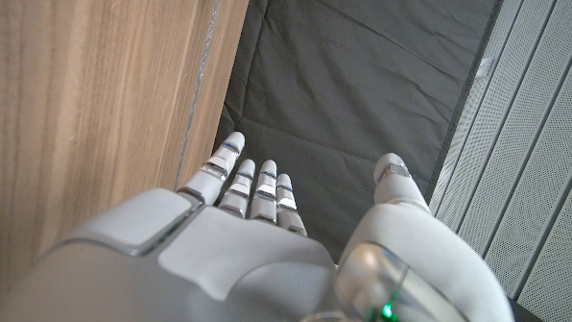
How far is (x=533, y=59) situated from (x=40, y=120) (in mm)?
2148

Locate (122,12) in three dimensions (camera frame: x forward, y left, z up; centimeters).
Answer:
(18.7, 13.8, 11.6)

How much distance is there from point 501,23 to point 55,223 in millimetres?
2324

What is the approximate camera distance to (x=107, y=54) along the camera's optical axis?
0.183 metres

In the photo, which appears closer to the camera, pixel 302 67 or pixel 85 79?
pixel 85 79

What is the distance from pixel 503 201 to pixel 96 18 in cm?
179.3

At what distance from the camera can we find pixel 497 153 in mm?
1331

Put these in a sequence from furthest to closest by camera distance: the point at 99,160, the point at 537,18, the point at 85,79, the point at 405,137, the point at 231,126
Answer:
the point at 537,18, the point at 405,137, the point at 231,126, the point at 99,160, the point at 85,79

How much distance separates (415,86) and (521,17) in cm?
147.9

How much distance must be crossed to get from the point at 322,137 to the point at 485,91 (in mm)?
1587

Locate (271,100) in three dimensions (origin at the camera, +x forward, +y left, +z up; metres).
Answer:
(0.689, 0.046, 0.178)

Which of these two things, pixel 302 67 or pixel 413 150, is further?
pixel 413 150

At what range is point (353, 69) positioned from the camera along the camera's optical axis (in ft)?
2.358

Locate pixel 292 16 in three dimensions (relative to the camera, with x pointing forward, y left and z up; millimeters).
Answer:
(667, -21, 407)

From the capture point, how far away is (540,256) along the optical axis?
99.6 centimetres

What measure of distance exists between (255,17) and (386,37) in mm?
434

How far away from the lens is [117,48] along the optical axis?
0.631ft

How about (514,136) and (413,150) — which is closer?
(413,150)

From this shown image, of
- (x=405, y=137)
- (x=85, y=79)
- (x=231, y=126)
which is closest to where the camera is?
(x=85, y=79)

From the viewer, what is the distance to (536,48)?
4.319 ft

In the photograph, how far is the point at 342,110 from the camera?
73.0cm

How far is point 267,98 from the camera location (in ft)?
2.253

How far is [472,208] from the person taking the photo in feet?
4.472
